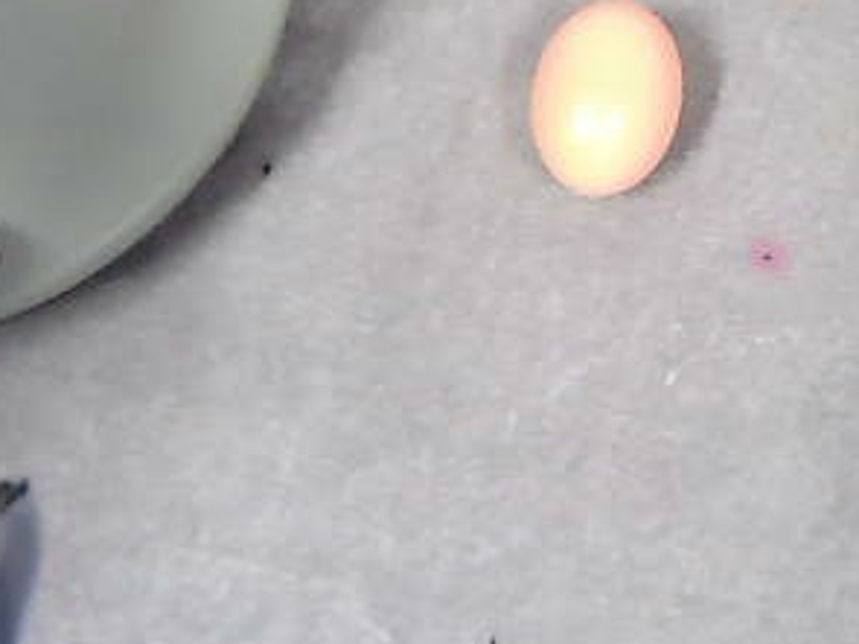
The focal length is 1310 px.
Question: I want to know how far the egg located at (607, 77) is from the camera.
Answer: Estimated at 361 mm.

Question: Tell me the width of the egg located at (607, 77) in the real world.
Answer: It's about 42 mm across.

